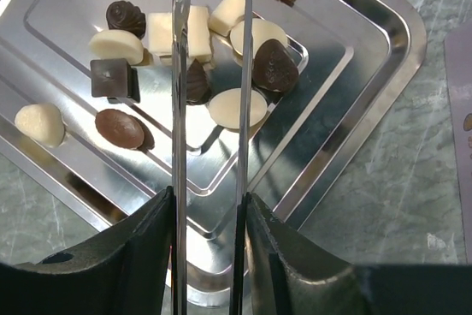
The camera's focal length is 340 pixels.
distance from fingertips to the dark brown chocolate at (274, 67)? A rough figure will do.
Approx. 0.11 m

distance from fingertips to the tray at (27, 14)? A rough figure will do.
Approx. 0.23 m

